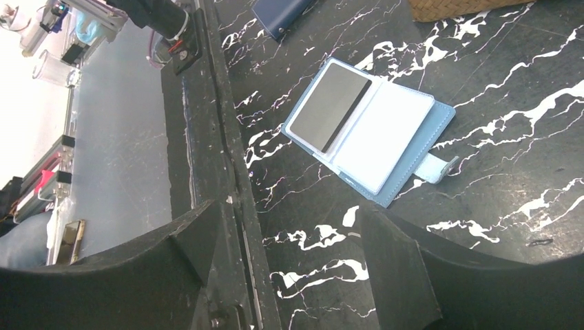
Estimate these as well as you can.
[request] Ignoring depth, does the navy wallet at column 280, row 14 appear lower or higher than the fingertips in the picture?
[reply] higher
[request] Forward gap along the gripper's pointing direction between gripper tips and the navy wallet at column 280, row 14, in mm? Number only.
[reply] 325
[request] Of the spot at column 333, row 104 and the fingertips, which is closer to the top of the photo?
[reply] the spot at column 333, row 104
